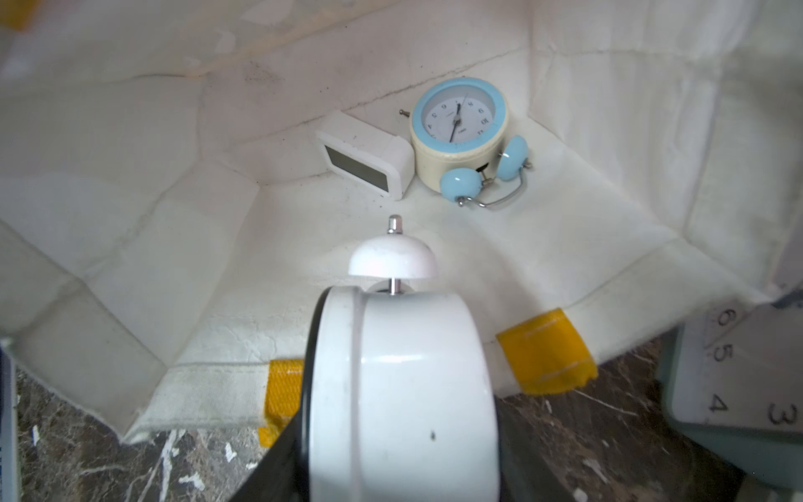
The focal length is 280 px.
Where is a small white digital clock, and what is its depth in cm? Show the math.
Pixel: (364, 161)
Opposite edges: (353, 178), (377, 128)
Size in pixels = √((377 - 353)² + (178 - 128)²) = 55 px
Real size ≈ 5.0 cm
Depth = focal length · real size / size in pixels = 280 · 5.0 / 55 = 25.5 cm
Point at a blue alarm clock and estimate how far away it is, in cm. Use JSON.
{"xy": [461, 130], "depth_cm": 23.1}
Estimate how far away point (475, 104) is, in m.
0.239
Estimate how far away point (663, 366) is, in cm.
18.2
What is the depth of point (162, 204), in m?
0.177
